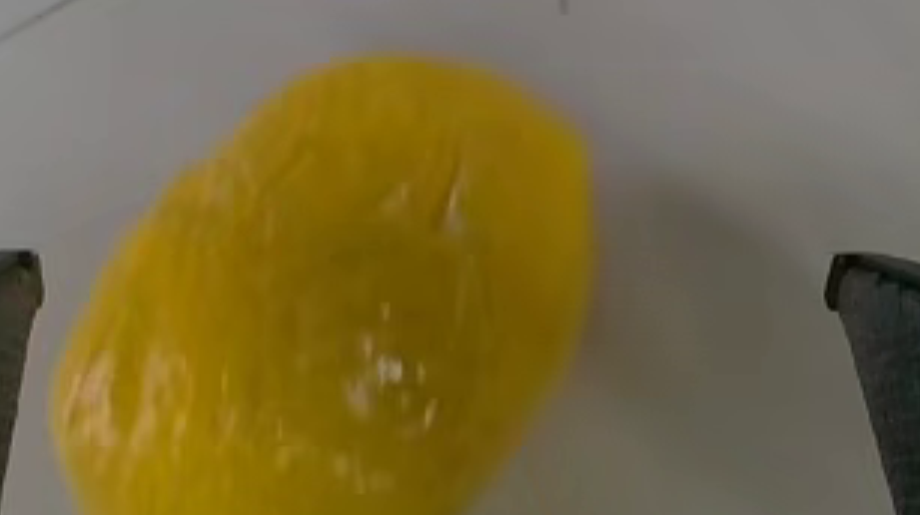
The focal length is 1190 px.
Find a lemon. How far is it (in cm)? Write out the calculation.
Pixel: (334, 339)
Edges: (148, 214), (486, 482)
Apparent size = √((486 − 148)² + (482 − 214)²) = 431 px
Real size ≈ 4.7 cm
Depth = focal length × real size / apparent size = 1190 × 4.7 / 431 = 13.0 cm
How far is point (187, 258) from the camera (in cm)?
12.7
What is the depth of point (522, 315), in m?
0.12
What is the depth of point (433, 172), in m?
0.13
